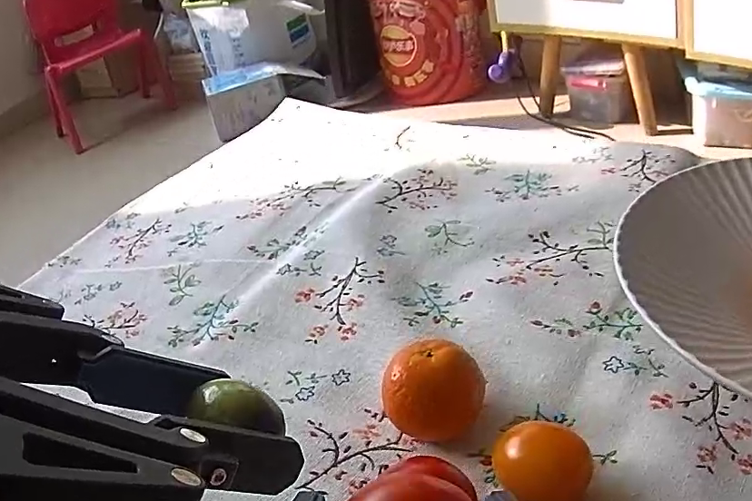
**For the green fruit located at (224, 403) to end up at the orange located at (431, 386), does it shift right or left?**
right

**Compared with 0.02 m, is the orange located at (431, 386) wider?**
yes

